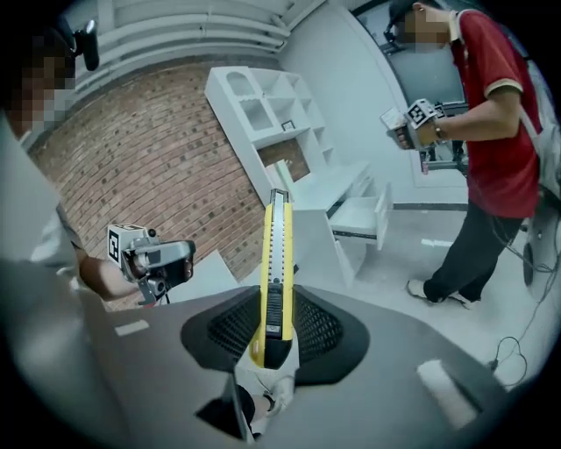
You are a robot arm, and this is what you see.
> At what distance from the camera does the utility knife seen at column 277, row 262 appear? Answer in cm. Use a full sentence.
The distance from the camera to the utility knife seen at column 277, row 262 is 11.1 cm.
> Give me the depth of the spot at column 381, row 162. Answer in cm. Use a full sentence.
The spot at column 381, row 162 lies at roughly 123.4 cm from the camera.
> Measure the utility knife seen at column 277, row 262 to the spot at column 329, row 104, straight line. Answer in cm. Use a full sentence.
The distance of the utility knife seen at column 277, row 262 from the spot at column 329, row 104 is about 187.2 cm.
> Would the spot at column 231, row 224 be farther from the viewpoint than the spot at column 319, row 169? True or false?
False.
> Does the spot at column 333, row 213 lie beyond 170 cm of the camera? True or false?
False.
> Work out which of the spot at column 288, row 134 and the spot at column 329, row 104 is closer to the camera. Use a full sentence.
Comparing the spot at column 288, row 134 with the spot at column 329, row 104, the nearer to the camera is the spot at column 288, row 134.
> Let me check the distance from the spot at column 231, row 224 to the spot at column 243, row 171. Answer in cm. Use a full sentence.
The segment joining the spot at column 231, row 224 and the spot at column 243, row 171 has a length of 45.2 cm.
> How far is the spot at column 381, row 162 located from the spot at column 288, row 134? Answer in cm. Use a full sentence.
Measured in 3D, the distance from the spot at column 381, row 162 to the spot at column 288, row 134 is 112.6 cm.
